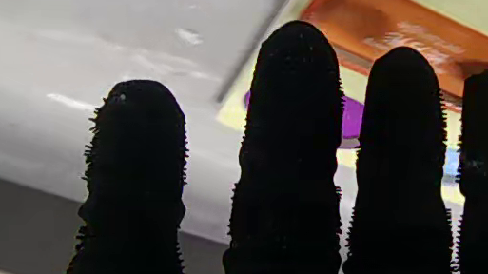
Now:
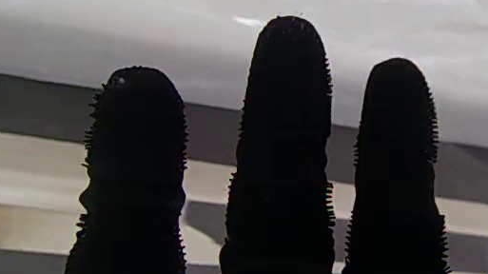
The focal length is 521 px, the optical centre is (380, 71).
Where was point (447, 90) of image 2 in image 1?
hidden
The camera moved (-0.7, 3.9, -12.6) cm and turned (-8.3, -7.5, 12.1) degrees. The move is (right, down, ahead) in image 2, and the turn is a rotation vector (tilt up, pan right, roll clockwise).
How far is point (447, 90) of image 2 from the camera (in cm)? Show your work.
In image 1: hidden, so can't triangulate
Estimated depth ≈ 48.8 cm
